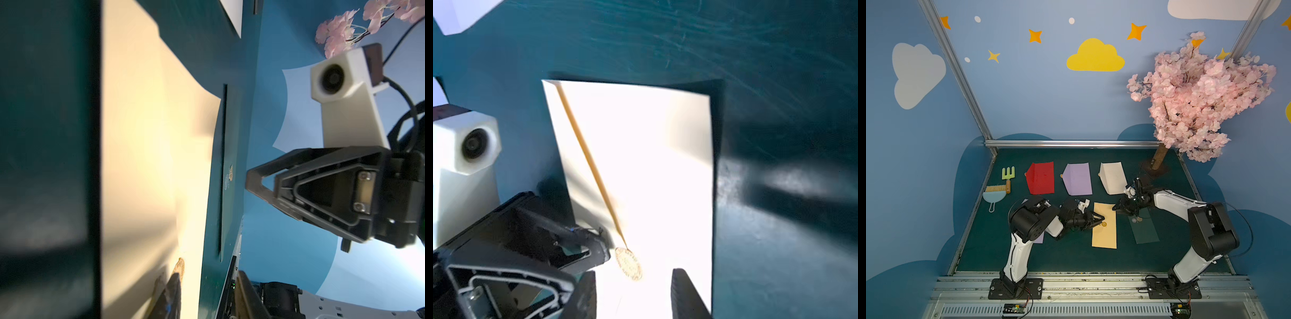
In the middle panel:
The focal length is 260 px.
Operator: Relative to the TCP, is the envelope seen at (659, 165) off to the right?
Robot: Yes.
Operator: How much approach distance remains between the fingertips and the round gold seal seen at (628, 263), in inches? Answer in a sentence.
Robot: Only counting the approach direction, the round gold seal seen at (628, 263) is forward of the fingertip plane by 2.3 inches.
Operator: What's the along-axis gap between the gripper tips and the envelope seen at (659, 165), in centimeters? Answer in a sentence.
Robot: Projected onto the approach axis, the distance from the fingertips to the envelope seen at (659, 165) comes to 4.6 centimeters.
